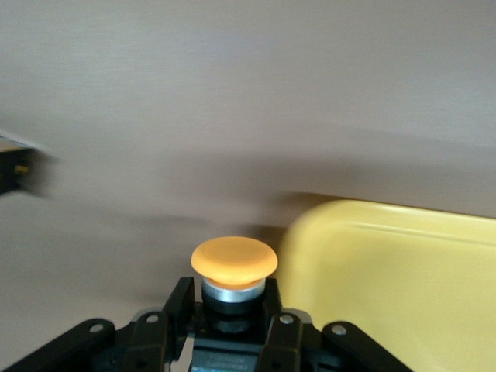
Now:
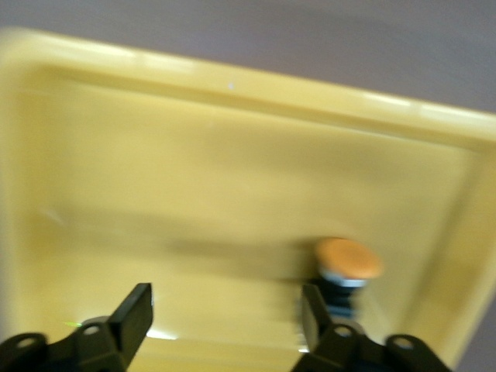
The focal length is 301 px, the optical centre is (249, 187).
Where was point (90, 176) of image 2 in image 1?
[366, 307]
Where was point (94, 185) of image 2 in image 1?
[367, 315]
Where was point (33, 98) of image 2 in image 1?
[336, 242]
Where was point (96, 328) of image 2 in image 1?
on the gripper
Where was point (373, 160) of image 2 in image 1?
out of view
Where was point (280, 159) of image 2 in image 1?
out of view
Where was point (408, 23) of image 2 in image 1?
out of view
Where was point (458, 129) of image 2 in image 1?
out of view
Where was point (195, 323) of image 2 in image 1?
out of view
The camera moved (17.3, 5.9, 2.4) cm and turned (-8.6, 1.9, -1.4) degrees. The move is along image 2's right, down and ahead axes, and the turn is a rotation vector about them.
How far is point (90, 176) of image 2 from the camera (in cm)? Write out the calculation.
Same point in image 1: (366, 307)
Lens distortion: small
Without the rotation = (366, 307) rotated by (8.6, -1.9, 1.4) degrees = (347, 259)
Parallax in x = 347 - 90 = 257 px
Pixels from centre = 347 - 249 = 98 px
Depth = (focal length * move right - pixels from centre * move ahead) / parallax = (301 * 17.3 - 98 * 2.4) / 257 = (5207.3 - 235.2) / 257 = 4972.1 / 257 = 19.3 cm
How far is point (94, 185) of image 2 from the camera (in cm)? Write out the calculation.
Same point in image 1: (367, 315)
Lens distortion: small
Without the rotation = (367, 315) rotated by (8.6, -1.9, 1.4) degrees = (348, 266)
Parallax in x = 348 - 94 = 254 px
Pixels from centre = 348 - 249 = 99 px
Depth = (focal length * move right - pixels from centre * move ahead) / parallax = (301 * 17.3 - 99 * 2.4) / 254 = (5207.3 - 237.6) / 254 = 4969.7 / 254 = 19.6 cm
